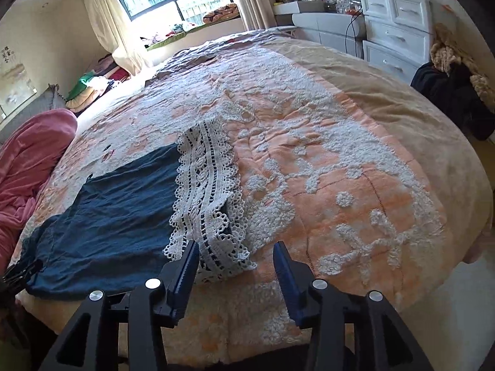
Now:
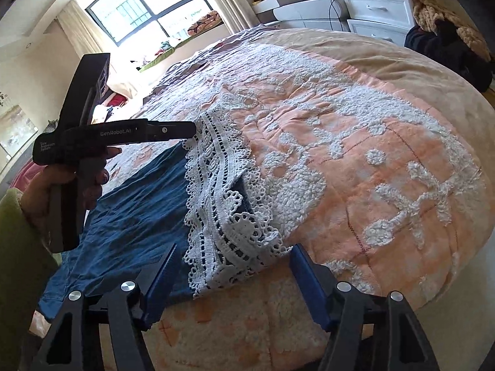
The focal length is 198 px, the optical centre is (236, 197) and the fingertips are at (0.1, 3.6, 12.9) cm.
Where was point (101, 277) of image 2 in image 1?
[89, 258]
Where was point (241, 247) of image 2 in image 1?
[221, 259]
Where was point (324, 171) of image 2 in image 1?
[296, 204]
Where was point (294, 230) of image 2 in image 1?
[260, 248]
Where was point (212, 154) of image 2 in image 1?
[203, 166]
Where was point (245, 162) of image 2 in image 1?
[231, 183]
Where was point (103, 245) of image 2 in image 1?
[91, 228]
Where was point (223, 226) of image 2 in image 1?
[209, 240]
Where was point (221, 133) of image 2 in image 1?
[215, 147]
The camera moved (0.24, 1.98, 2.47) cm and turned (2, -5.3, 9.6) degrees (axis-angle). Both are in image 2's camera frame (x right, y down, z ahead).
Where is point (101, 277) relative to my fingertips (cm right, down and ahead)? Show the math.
Match in image 1: (89, 258)
Lens distortion: too large to triangulate
Estimated depth ≈ 16.9 cm
Right of the camera ≈ -15.0 cm
Down from the camera ≈ 9.0 cm
Offset = (right, down, depth) - fingertips = (-15.0, 9.0, 16.9) - (0.1, 3.6, 12.9) = (-15.1, 5.4, 4.0) cm
Is that point where the fingertips would close? no
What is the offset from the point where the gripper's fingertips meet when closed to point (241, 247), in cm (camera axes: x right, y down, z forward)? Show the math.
Match in image 1: (221, 259)
Lens distortion: too large to triangulate
Estimated depth ≈ 10.7 cm
Right of the camera = (x - centre x) × depth / focal length = (241 - 236) × 10.7 / 198 = 0.3 cm
Down from the camera = (y - centre y) × depth / focal length = (247 - 197) × 10.7 / 198 = 2.7 cm
Offset = (right, down, depth) - fingertips = (0.3, 2.7, 10.7) - (0.1, 3.6, 12.9) = (0.2, -0.9, -2.2) cm
Is that point where the fingertips would close? maybe
